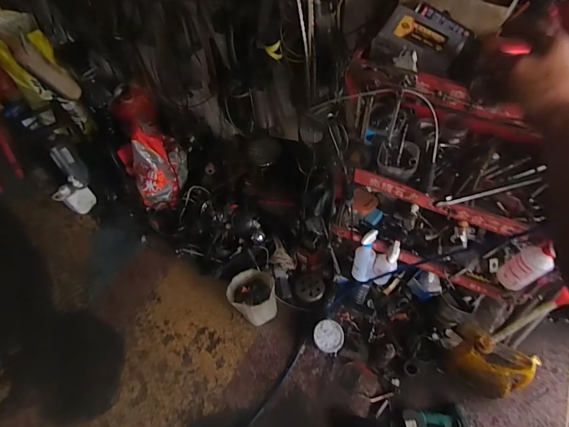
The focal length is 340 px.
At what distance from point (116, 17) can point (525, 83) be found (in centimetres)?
174.6

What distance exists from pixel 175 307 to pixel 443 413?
115.3 cm

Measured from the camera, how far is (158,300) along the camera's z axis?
5.111 feet

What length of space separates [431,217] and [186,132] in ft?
4.138

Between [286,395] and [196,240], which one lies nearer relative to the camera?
[286,395]

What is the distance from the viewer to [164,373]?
1390mm

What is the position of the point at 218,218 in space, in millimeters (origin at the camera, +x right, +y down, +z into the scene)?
(-295, 23, 1528)

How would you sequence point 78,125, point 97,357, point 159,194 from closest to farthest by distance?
point 97,357, point 159,194, point 78,125

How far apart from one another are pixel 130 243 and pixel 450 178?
1491 mm

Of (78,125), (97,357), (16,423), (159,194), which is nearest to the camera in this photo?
(16,423)

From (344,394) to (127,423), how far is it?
2.714 feet

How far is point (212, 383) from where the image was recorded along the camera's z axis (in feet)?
4.465

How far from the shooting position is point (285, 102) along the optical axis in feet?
4.727

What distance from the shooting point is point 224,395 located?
4.380ft

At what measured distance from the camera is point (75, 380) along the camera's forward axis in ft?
4.623

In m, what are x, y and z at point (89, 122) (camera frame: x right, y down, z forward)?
(-1.168, -0.543, 2.033)

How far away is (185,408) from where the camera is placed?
1311 millimetres

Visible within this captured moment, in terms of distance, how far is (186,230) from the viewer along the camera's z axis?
160.1 centimetres

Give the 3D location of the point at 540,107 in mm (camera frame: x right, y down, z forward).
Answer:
(267, -111, 354)

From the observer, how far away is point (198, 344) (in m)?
1.445

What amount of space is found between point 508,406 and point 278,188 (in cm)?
123.1

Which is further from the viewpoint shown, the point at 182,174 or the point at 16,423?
the point at 182,174

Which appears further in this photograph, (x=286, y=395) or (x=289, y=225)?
(x=289, y=225)
